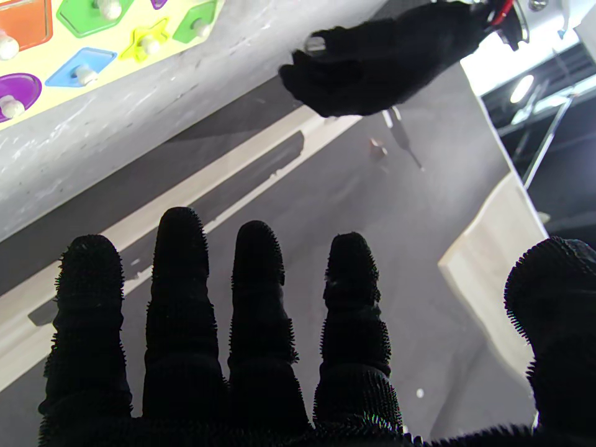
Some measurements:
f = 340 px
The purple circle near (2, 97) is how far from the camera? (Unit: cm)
19.4 cm

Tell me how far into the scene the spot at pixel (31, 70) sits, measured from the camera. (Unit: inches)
7.6 in

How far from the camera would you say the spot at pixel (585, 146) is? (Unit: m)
4.150 m

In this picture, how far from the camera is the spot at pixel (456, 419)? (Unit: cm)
88.2 cm

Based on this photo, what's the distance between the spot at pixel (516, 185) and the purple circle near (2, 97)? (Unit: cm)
136.3 cm

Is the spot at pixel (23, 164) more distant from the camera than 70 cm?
Nope

